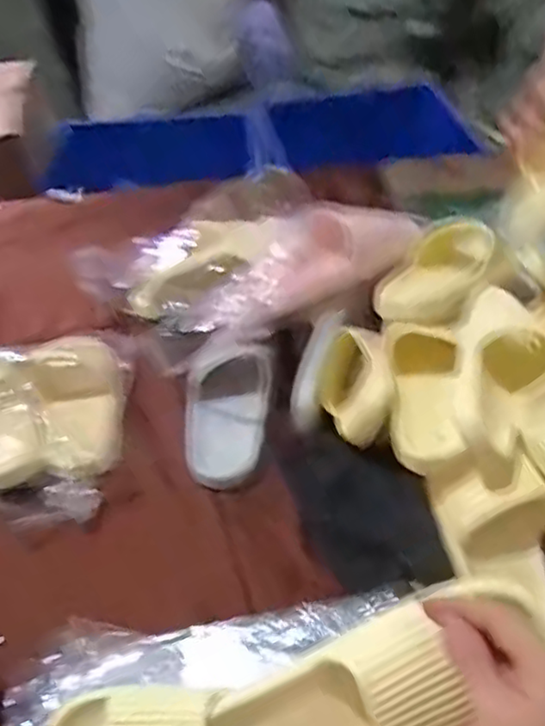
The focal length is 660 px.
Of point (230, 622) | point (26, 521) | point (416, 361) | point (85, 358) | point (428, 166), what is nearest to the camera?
point (230, 622)

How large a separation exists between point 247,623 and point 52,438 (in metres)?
0.38

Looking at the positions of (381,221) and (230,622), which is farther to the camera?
(381,221)

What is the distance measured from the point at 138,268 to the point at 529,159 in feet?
1.82

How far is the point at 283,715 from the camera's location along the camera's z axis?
1.217ft

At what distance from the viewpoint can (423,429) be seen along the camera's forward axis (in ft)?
2.25

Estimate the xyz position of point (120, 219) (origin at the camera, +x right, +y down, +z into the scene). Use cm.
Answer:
(-25.7, -22.7, 136.3)

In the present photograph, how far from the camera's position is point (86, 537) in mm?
820

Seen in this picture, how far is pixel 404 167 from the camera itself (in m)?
1.33

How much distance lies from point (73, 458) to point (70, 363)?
16.8cm

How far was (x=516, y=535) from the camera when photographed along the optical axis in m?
0.63

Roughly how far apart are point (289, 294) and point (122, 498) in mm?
327

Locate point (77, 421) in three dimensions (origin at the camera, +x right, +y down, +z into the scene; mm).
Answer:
(-242, 86, 899)

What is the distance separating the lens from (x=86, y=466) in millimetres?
853

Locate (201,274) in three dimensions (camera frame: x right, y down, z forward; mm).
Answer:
(-92, -109, 1051)

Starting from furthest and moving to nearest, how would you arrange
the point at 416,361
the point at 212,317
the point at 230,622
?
the point at 212,317, the point at 416,361, the point at 230,622

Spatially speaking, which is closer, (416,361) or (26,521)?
(416,361)

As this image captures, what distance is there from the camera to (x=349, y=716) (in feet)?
1.17

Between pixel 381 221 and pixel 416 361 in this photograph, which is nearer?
pixel 416 361

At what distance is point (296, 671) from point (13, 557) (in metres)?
0.53

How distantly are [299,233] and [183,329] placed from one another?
0.617ft

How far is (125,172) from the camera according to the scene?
7.467 feet

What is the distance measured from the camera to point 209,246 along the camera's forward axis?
3.411 ft
